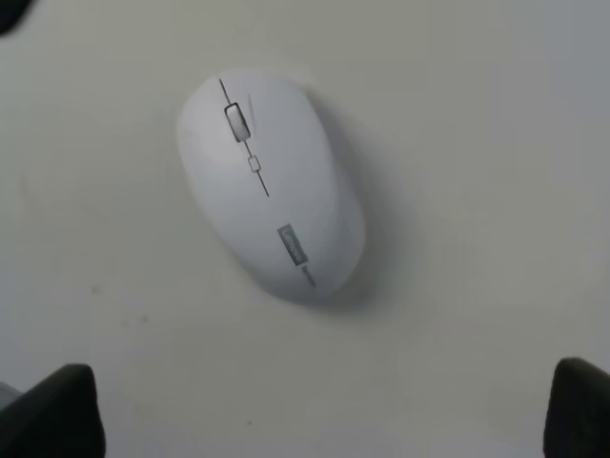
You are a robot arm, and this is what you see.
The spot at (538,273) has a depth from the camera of 10.6 inches.
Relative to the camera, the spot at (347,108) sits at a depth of 10.3 inches.
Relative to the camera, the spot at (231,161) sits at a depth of 9.2 inches.
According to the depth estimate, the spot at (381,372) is 11.1 inches from the camera.
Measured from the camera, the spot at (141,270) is 10.8 inches away.
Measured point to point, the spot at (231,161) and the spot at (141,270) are 3.1 inches apart.
